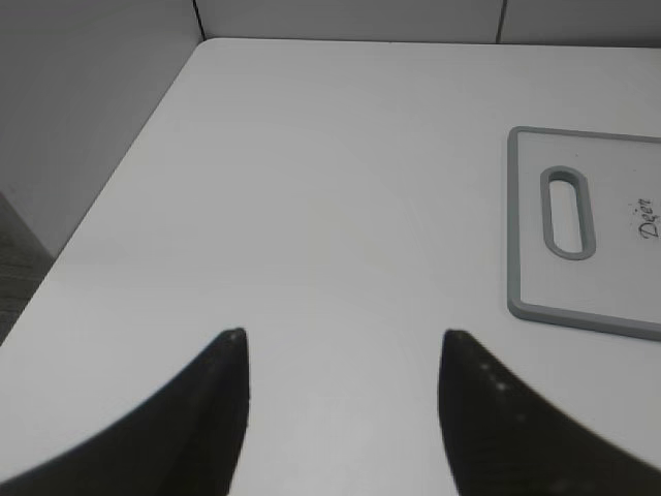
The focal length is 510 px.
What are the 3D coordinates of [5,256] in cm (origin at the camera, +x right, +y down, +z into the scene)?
(-29.9, 2.3, 46.7)

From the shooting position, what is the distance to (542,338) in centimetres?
38.1

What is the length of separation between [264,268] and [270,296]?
3.0 cm

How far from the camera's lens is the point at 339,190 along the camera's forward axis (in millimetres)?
500

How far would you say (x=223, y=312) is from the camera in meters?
0.416

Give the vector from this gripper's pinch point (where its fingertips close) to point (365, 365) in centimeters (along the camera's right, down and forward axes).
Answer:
(2.1, 6.7, 25.6)

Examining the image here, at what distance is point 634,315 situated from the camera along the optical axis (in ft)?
1.259

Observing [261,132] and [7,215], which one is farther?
[261,132]

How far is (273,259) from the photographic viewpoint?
449 mm

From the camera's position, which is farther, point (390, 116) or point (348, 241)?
point (390, 116)

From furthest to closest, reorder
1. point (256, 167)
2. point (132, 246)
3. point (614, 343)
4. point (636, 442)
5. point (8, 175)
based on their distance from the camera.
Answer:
1. point (256, 167)
2. point (132, 246)
3. point (8, 175)
4. point (614, 343)
5. point (636, 442)

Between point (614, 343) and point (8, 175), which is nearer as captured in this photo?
point (614, 343)

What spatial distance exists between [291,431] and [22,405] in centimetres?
20.2

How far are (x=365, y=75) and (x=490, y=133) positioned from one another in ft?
0.589

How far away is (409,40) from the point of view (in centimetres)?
67.2

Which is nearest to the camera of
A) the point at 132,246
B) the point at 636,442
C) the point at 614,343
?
the point at 636,442

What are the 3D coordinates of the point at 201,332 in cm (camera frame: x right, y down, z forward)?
(-10.5, 8.0, 40.5)

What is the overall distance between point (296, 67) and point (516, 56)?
27.5 centimetres

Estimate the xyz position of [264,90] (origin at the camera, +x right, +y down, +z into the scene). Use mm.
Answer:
(-84, -174, 626)

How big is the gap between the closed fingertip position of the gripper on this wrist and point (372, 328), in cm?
28.2

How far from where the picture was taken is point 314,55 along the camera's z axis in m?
0.671

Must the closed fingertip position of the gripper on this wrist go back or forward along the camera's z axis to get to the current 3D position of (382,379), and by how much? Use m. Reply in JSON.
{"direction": "forward", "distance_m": 0.248}

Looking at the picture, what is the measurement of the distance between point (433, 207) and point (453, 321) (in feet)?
0.406

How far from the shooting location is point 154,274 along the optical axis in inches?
17.61

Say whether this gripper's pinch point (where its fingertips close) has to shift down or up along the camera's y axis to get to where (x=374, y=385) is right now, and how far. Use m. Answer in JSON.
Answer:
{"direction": "down", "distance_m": 0.079}

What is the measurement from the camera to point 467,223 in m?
0.460

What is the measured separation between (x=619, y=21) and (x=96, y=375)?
0.671m
